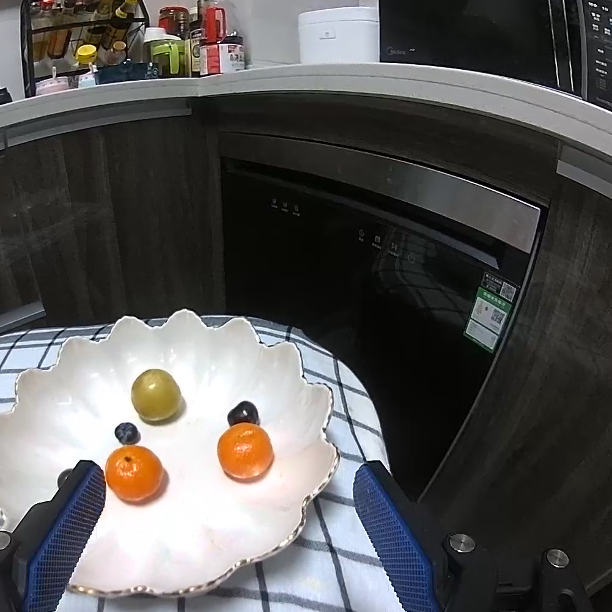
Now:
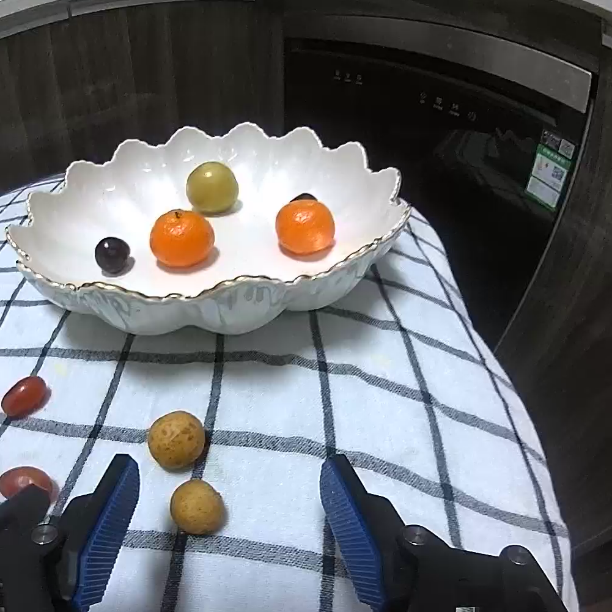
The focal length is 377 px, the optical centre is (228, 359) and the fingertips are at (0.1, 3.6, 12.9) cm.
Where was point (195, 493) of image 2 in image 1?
out of view
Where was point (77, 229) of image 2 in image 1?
[37, 450]
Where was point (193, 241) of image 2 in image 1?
[144, 479]
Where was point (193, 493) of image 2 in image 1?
out of view
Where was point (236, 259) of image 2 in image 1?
[185, 486]
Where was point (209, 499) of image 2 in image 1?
out of view
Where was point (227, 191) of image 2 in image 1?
[170, 401]
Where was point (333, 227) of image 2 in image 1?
[271, 450]
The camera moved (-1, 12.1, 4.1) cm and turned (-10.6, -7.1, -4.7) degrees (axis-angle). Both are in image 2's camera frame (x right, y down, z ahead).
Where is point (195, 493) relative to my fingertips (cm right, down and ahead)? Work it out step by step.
In image 1: out of view, so can't triangulate
Depth by eye: about 14.6 cm
Right of the camera: about -1.3 cm
Down from the camera: about 5.4 cm
From the fingertips = (right, down, depth) - fingertips = (-1.3, 5.4, 14.6) - (0.1, 3.6, 12.9) = (-1.4, 1.8, 1.7) cm
Would the fingertips close on that exact spot? no
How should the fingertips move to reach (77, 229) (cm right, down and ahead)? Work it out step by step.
In image 1: (37, 450)
Lens distortion: too large to triangulate
Depth by eye: about 29.4 cm
Right of the camera: about -13.0 cm
Down from the camera: about -11.3 cm
From the fingertips = (right, down, depth) - fingertips = (-13.0, -11.3, 29.4) - (0.1, 3.6, 12.9) = (-13.1, -14.9, 16.5) cm
Would the fingertips close on that exact spot? no
